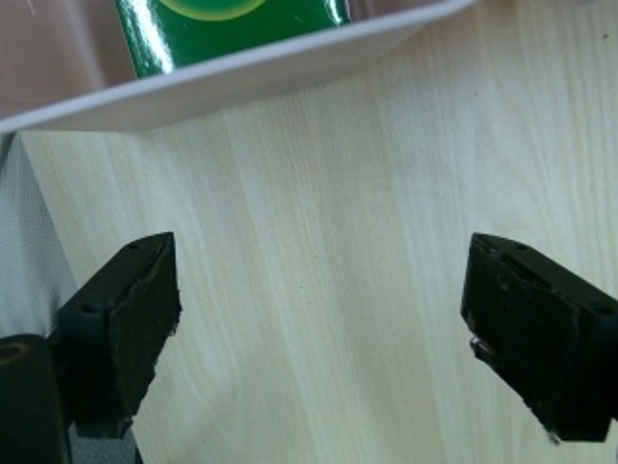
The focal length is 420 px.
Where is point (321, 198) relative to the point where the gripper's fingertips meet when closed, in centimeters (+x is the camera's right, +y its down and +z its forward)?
(0.5, -2.5, 12.1)

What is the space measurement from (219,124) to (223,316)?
108 mm

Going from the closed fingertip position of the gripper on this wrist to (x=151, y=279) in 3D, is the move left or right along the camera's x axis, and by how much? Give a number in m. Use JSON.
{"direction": "left", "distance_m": 0.032}

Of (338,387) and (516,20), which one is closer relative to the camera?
(516,20)

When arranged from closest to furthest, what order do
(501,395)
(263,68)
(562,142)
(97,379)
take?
(97,379)
(263,68)
(562,142)
(501,395)

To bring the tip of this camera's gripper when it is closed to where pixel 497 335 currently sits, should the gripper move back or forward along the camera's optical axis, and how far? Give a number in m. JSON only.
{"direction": "back", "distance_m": 0.026}

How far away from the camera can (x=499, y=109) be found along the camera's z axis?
0.232 meters

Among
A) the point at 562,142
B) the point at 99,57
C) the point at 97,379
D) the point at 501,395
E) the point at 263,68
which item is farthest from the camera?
the point at 501,395

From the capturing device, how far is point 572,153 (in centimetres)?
24.1

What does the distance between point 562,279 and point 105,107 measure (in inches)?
4.28

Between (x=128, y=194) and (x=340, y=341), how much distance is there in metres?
0.148

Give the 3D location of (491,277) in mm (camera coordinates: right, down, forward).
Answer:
(37, 9, 88)

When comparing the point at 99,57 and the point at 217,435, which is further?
the point at 217,435

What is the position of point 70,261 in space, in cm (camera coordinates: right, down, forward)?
(-13.5, 1.7, 22.9)

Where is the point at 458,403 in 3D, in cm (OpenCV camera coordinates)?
(9.3, 10.7, 26.7)

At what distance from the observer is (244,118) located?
0.725 ft

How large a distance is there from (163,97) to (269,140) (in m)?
0.112

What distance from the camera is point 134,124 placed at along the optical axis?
183 millimetres

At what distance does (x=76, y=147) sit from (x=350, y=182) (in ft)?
0.488

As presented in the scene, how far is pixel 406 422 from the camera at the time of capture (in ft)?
0.876

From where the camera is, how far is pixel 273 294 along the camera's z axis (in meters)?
0.243

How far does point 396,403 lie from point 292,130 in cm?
17.7

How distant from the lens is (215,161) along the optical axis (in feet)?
0.735

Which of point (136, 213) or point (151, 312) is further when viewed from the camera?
point (136, 213)

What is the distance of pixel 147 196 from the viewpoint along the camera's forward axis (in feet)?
0.738

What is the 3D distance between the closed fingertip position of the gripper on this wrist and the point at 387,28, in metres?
0.058

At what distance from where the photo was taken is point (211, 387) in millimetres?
252
